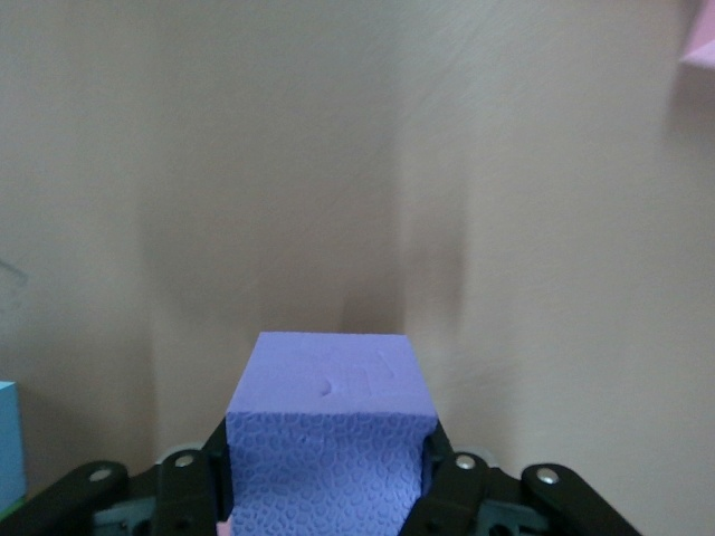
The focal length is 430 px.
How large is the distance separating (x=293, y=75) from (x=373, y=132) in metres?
0.043

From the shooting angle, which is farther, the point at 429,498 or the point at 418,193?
the point at 418,193

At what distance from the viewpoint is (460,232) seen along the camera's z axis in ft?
0.629

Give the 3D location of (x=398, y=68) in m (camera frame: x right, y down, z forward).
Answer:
(0.016, -0.087, 0.185)

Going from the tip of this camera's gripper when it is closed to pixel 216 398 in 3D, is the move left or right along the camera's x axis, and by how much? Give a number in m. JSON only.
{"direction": "left", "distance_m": 0.060}

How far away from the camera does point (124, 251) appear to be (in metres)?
0.202

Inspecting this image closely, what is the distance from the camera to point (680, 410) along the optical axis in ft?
0.638

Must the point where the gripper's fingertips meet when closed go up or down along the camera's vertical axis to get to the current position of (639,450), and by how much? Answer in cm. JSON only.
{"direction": "down", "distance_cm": 2.0}

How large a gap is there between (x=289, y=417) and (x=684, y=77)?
0.672ft

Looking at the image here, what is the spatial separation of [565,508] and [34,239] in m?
0.238

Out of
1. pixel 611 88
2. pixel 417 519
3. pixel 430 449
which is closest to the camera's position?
pixel 417 519

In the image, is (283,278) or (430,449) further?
(283,278)

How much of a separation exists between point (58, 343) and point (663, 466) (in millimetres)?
293

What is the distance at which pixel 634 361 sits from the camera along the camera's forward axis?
7.61 inches

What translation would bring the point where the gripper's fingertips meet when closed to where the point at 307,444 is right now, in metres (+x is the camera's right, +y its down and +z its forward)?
(-0.005, -0.012, -0.038)

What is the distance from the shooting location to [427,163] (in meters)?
0.189

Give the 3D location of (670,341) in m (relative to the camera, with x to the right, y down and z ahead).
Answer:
(0.138, 0.030, 0.191)

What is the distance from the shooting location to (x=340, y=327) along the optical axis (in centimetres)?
20.0

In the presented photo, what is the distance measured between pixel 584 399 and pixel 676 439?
45mm

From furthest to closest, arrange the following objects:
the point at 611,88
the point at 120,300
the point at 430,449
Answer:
the point at 120,300, the point at 611,88, the point at 430,449

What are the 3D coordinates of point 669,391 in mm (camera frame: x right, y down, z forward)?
(140, 54, 194)

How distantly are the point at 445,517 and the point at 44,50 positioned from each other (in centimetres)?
24.2

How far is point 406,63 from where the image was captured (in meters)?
0.184

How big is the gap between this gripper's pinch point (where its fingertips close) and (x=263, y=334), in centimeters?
5.0

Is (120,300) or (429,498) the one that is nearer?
(429,498)

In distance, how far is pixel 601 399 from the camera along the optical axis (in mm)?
197

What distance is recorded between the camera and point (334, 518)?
0.432ft
